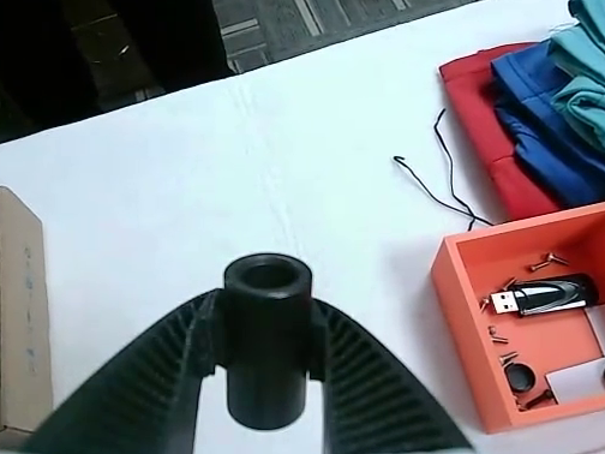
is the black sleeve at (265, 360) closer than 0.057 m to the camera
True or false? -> False
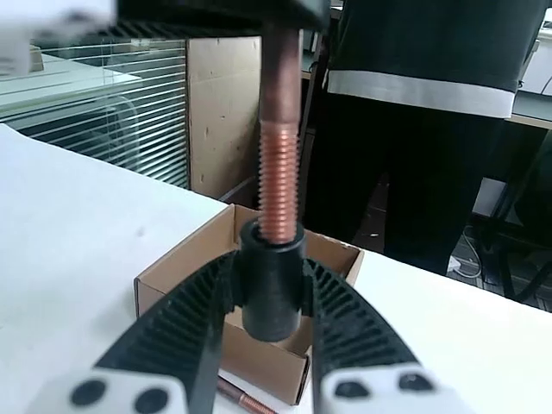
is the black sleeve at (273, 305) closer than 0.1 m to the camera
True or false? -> False
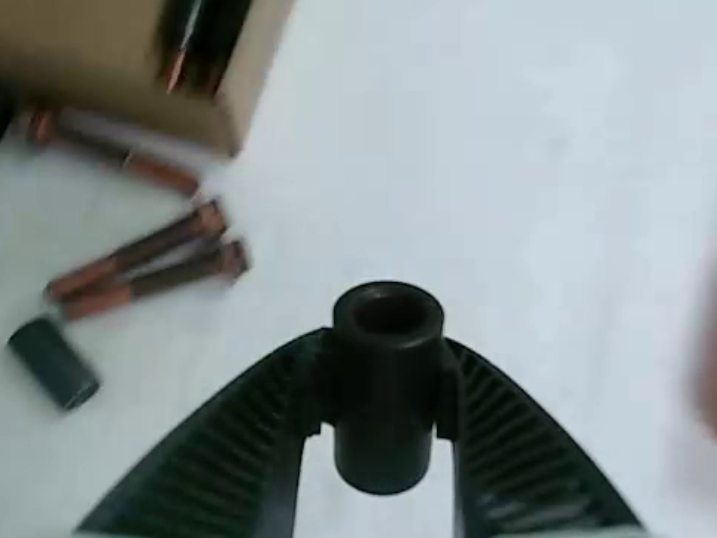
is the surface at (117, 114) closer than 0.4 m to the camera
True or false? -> True
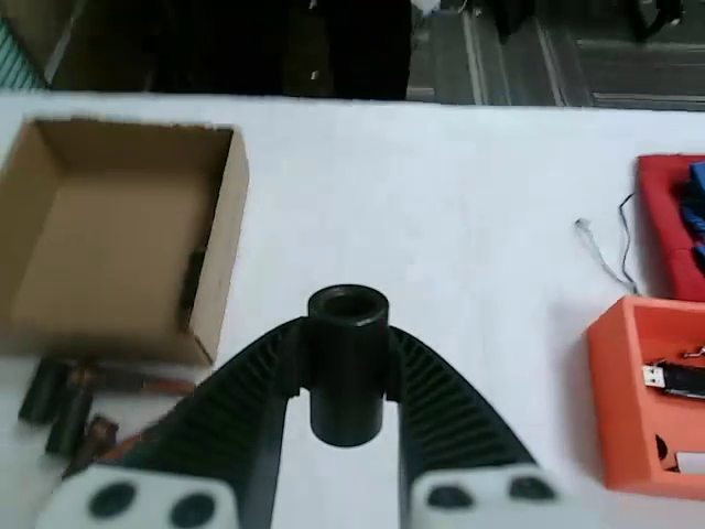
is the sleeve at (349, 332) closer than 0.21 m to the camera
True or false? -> True
